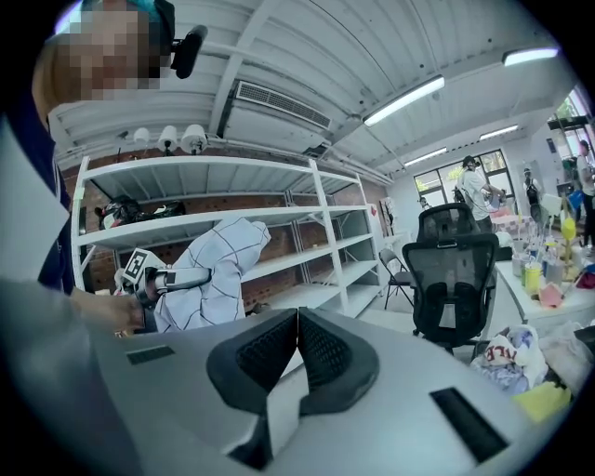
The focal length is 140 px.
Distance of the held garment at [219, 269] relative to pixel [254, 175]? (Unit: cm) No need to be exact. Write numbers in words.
One hundred twenty-two centimetres.
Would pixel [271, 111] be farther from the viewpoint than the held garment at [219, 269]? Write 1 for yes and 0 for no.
1
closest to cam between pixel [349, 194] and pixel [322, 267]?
Pixel [322, 267].
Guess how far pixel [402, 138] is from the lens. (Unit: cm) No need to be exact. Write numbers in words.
Two hundred thirty-five centimetres.
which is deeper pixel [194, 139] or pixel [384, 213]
Pixel [384, 213].
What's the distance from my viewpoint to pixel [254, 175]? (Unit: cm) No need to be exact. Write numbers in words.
One hundred twenty-one centimetres.
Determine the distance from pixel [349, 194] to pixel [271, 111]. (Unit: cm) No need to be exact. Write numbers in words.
Two hundred sixteen centimetres.
